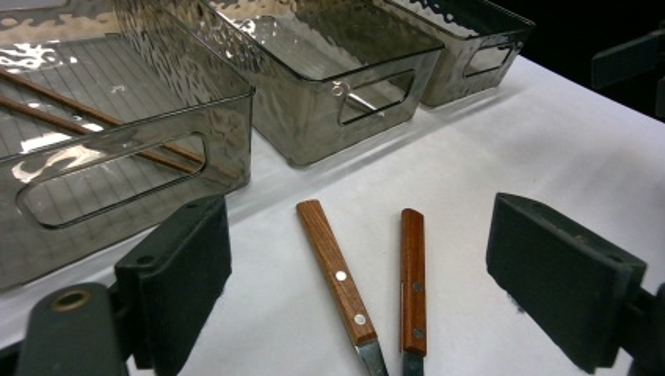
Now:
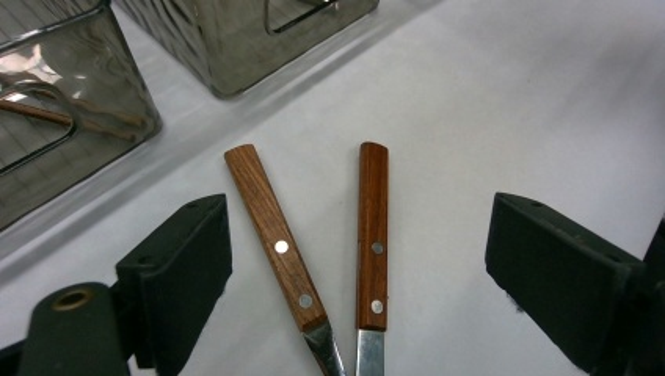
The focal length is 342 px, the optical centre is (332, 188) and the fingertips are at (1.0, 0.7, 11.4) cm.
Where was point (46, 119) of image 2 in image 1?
[170, 166]
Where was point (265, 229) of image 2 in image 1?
[328, 261]
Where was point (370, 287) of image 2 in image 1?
[412, 317]
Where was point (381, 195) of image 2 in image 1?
[419, 248]
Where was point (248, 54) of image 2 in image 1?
[322, 136]
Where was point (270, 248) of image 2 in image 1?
[332, 276]
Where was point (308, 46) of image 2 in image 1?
[361, 138]
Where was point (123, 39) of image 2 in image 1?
[251, 116]
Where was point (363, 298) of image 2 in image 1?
[406, 325]
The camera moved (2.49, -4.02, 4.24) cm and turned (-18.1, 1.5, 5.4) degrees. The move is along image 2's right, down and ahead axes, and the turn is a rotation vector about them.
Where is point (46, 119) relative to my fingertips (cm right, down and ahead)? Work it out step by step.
Same point in image 1: (170, 166)
Lens distortion: small
With the camera's turn undone = (170, 166) rotated by (18.1, -1.5, -5.4) degrees = (141, 68)
Disparity in x = 141 - 46 = 95 px
Pixels from centre = 141 - 332 = -191 px
Depth = (focal length · move right - pixels from centre · move ahead) / disparity = (342 · 2.49 - (-191) · 4.24) / 95 = (851.58 - (-809.84)) / 95 = 1661.42 / 95 = 17.5 cm
Right of the camera ≈ -14.8 cm
Down from the camera ≈ -3.6 cm
From the fingertips = (right, down, depth) - fingertips = (-14.8, -3.6, 17.5) - (1.0, 0.7, 11.4) = (-15.8, -4.3, 6.1) cm
Would the fingertips close on that exact spot? no
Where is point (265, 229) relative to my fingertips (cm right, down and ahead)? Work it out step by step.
Same point in image 1: (328, 261)
Lens distortion: small
With the camera's turn undone = (328, 261) rotated by (18.1, -1.5, -5.4) degrees = (321, 152)
Disparity in y = 152 - 229 = -77 px
Pixels from centre = 152 - 188 = -36 px
Depth = (focal length · move down - pixels from centre · move ahead) / disparity = (342 · (-4.02) - (-36) · 4.24) / (-77) = (-1374.84 - (-152.64)) / (-77) = -1222.2 / (-77) = 15.9 cm
Right of the camera = (x - centre x) · depth / focal length = (265 - 332) · 15.9 / 342 = -3.1 cm
Down from the camera = (y - centre y) · depth / focal length = (229 - 188) · 15.9 / 342 = 1.9 cm
From the fingertips = (right, down, depth) - fingertips = (-3.1, 1.9, 15.9) - (1.0, 0.7, 11.4) = (-4.1, 1.2, 4.5) cm
Would the fingertips close on that exact spot? no
